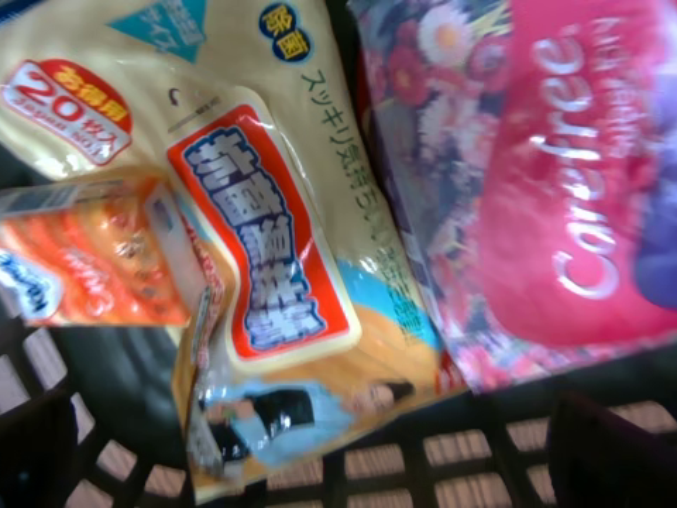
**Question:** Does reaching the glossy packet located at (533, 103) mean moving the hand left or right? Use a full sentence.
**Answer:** To line up with the glossy packet located at (533, 103), the gripper must shift right.

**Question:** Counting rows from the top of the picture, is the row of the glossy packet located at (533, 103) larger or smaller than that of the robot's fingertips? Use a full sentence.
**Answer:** The row number is smaller for the glossy packet located at (533, 103).

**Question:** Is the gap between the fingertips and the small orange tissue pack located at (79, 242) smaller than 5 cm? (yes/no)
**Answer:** no

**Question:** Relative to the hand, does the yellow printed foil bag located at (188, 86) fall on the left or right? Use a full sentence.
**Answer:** To line up with the yellow printed foil bag located at (188, 86), the gripper must shift left.

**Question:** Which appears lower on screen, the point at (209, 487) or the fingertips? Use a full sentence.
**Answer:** In the photo, the point at (209, 487) appears lower than the fingertips.

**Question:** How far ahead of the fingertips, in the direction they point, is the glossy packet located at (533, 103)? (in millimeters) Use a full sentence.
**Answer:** The glossy packet located at (533, 103) lies ahead of the gripper tips, along the gripper axis, by 55 mm.

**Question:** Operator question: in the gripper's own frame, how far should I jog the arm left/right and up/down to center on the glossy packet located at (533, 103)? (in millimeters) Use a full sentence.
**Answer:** The sideways and vertical offset from the gripper's axis to the glossy packet located at (533, 103) is 61 mm to the right and 55 mm up.

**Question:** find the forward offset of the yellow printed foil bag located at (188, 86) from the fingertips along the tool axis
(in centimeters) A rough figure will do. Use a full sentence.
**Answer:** The axial distance from the jaws to the yellow printed foil bag located at (188, 86) is 7 cm.

